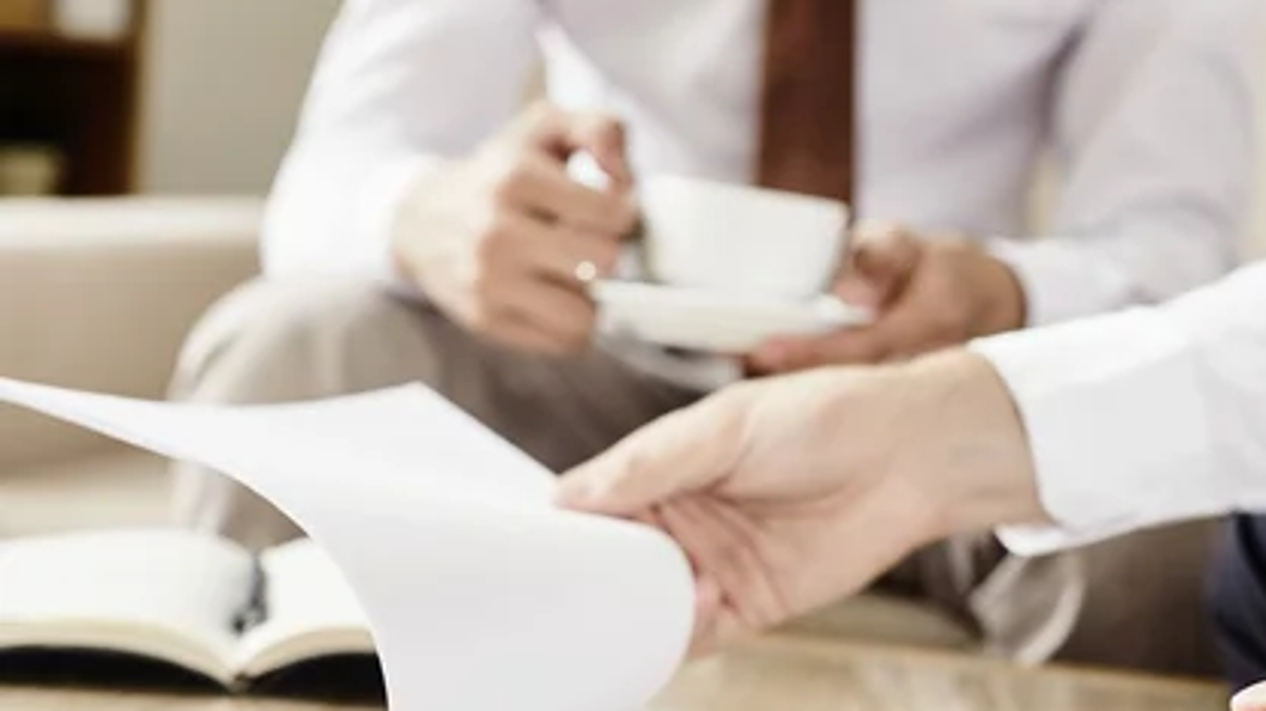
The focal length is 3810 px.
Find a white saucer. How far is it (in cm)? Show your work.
Position in the image: (714, 317)
Opposite edges: (602, 311), (869, 320)
Size in pixels = √((869 - 602)² + (320 - 311)²) = 267 px
Physical size ≈ 11.8 cm
Distance = focal length × physical size / size in pixels = 3810 × 11.8 / 267 = 168.4 cm
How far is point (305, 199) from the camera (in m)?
2.152
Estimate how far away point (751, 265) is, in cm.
177.2
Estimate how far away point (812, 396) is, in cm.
141.1
